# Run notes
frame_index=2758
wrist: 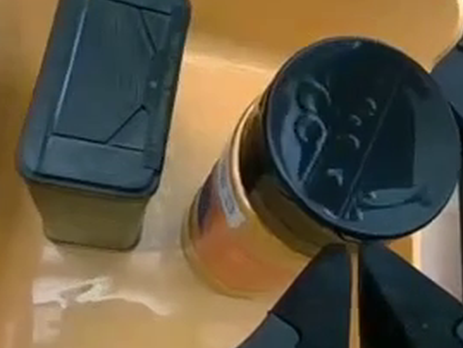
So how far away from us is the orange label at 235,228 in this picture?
roughly 13.7cm
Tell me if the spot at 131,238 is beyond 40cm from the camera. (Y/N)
N
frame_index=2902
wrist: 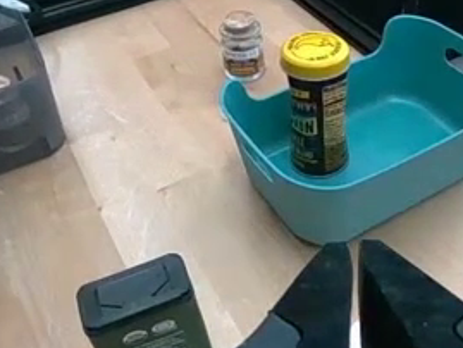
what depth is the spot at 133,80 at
roughly 58.1cm
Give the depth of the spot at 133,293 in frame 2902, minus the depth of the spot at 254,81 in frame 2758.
6.9cm
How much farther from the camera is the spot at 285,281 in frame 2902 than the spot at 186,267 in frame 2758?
18.3cm
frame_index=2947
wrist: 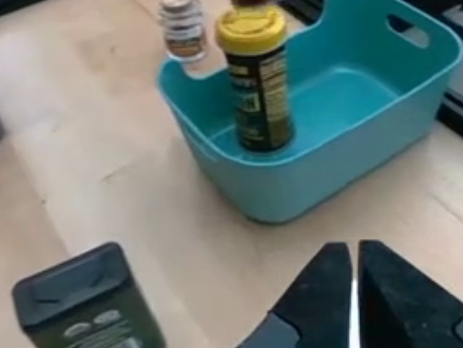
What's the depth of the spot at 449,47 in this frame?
roughly 39.9cm
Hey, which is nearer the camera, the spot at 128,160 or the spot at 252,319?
the spot at 252,319
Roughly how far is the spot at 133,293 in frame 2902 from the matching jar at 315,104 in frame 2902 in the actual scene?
roughly 18.5cm
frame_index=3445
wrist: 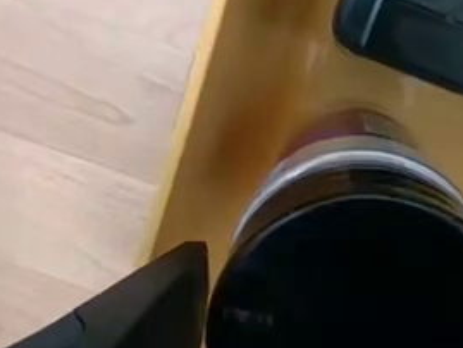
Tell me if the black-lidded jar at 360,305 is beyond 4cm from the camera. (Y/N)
Y
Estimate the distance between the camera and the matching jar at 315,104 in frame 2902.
roughly 39.4cm
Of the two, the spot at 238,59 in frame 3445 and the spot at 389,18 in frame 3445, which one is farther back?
the spot at 238,59 in frame 3445
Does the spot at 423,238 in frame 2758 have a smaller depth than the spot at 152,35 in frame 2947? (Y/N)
Y
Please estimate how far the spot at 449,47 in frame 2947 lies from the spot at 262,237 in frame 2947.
roughly 19.8cm
